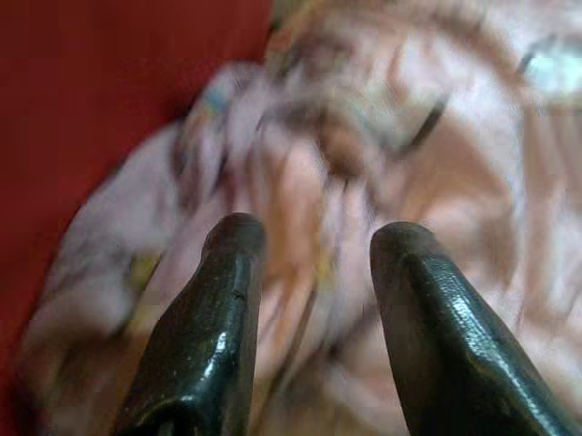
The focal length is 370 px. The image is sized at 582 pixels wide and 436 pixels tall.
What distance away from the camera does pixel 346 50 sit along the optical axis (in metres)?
0.569

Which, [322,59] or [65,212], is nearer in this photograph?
[65,212]

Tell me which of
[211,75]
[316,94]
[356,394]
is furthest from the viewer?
[211,75]

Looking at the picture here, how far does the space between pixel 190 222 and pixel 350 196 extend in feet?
0.442

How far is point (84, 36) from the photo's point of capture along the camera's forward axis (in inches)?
9.44

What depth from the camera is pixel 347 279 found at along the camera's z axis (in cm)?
24.5

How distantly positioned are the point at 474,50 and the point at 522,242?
1.220 ft

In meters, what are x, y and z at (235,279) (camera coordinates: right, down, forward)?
(-0.011, 0.012, 0.070)

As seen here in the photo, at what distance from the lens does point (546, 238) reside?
0.313 metres

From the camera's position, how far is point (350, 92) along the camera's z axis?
328 millimetres

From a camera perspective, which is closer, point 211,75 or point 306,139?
point 306,139

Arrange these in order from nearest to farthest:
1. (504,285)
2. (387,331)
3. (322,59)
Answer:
(387,331), (504,285), (322,59)

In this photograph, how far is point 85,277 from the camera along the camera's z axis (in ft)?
0.907

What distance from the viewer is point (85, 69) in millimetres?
255

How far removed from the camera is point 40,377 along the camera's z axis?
272 millimetres

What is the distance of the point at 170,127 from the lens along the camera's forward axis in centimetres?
41.1

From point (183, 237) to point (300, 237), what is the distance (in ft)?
0.364

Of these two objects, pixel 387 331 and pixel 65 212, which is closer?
pixel 387 331

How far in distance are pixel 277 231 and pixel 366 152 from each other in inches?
4.82

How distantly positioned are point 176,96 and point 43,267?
0.221 metres

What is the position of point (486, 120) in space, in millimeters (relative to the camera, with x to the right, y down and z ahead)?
(184, -91, 339)

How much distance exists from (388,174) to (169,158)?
21.6cm

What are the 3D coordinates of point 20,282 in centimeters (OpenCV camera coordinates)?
(-18.8, 4.6, 25.3)
